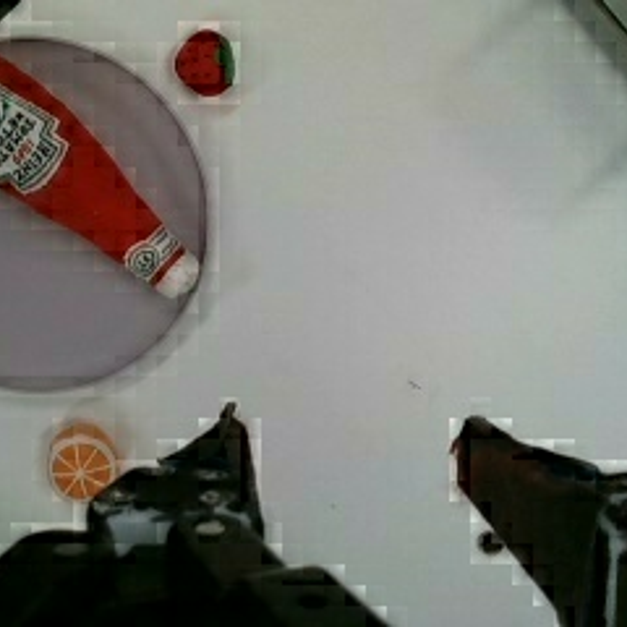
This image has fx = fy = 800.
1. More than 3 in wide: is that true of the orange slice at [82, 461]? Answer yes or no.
no
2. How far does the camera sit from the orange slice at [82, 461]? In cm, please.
It's 49.3 cm away.
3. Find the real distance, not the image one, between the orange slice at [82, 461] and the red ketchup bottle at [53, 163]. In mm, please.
My estimate is 180 mm.
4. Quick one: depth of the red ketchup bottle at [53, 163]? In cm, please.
The red ketchup bottle at [53, 163] sits about 45.0 cm away.
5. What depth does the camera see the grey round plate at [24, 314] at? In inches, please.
I'd estimate 19.3 in.
